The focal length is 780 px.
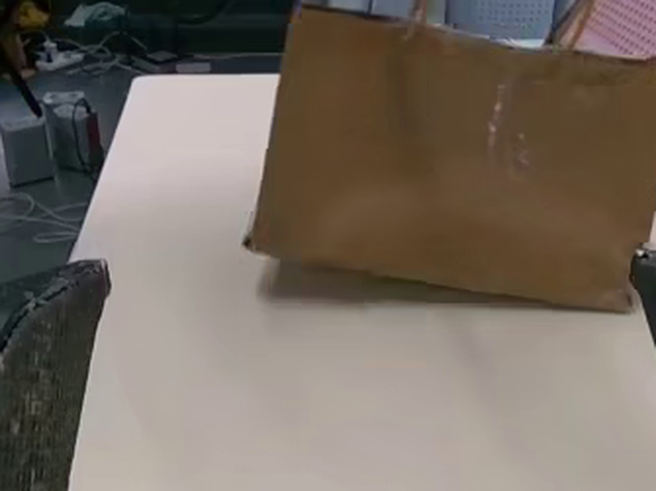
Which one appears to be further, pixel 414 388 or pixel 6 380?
pixel 414 388

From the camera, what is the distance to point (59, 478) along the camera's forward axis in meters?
0.08

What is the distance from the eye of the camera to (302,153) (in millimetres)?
381

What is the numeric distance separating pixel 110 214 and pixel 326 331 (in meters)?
0.17

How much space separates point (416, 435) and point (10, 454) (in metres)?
0.26

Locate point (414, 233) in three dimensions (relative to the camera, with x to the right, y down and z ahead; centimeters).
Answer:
(4.3, -0.6, 38.9)

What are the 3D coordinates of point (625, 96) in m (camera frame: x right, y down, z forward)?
(0.145, -0.073, 0.376)

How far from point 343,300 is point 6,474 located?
326 millimetres

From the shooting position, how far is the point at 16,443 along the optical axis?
0.232ft

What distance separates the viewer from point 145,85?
65.8 centimetres

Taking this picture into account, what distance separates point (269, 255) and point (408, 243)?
70 millimetres

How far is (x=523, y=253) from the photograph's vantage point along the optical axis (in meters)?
0.39

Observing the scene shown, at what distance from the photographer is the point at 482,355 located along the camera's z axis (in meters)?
0.36

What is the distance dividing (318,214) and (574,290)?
13.4 cm

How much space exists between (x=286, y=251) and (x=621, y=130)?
6.92 inches

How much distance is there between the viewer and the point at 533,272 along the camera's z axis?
1.279 feet

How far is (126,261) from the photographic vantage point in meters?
0.42

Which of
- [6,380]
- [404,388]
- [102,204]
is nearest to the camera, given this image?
[6,380]

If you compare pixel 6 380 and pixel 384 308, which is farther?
pixel 384 308

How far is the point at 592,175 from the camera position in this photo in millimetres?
383

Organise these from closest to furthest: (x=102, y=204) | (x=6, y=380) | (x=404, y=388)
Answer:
(x=6, y=380) → (x=404, y=388) → (x=102, y=204)

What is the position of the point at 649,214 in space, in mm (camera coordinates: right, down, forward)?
(159, -16, 385)

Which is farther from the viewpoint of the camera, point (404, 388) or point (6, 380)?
point (404, 388)
